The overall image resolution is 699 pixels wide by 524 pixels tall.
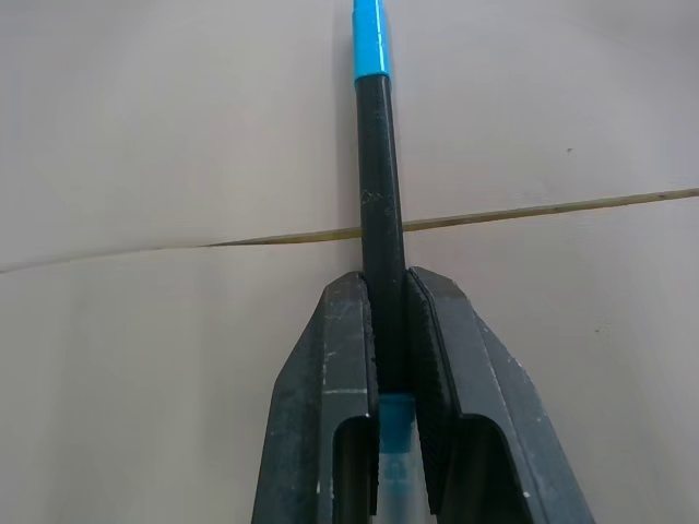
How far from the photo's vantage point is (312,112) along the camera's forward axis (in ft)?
0.41

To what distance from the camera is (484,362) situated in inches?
2.56

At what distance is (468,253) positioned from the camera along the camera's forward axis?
0.346ft

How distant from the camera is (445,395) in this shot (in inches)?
2.41

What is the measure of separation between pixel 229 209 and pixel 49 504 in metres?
0.08

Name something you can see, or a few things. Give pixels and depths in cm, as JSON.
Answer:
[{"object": "blue pen", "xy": [378, 206], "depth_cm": 9.8}]

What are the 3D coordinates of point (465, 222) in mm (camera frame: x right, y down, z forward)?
(29, -11, 108)

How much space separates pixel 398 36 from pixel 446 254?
72 millimetres

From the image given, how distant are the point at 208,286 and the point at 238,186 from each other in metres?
0.03

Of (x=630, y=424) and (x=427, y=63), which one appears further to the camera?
(x=427, y=63)

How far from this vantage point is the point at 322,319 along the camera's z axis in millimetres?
74

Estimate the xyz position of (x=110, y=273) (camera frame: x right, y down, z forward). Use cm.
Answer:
(-6.4, 0.3, 11.3)

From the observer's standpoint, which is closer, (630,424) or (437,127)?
(630,424)

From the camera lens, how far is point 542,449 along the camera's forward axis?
0.06 m

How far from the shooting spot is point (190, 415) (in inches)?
3.82

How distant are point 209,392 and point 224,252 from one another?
35mm

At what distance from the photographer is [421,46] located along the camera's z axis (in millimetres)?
127
